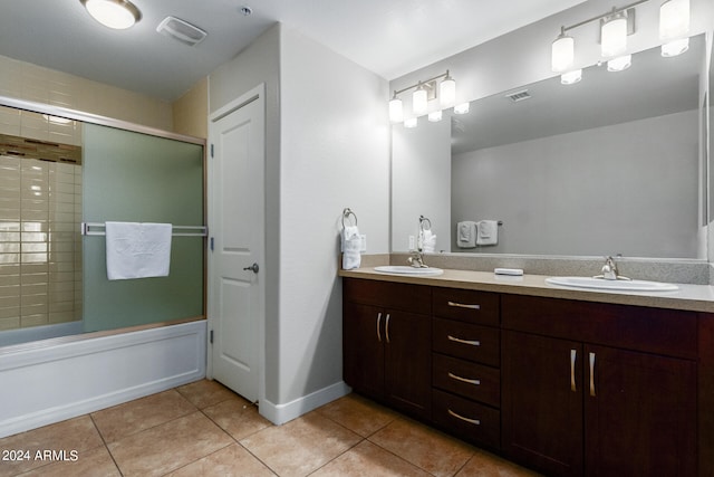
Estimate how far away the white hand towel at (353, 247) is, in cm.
224.2
